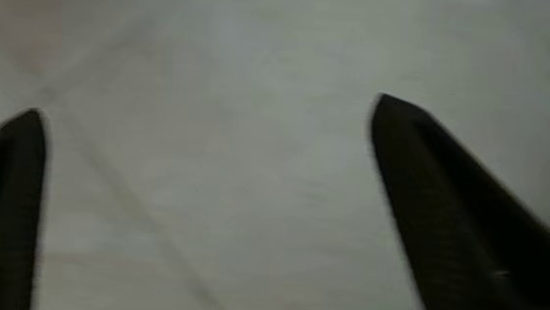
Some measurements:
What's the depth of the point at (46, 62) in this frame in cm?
42.3 centimetres

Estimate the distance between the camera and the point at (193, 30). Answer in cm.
44.7 centimetres

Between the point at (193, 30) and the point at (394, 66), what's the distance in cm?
14.8 centimetres

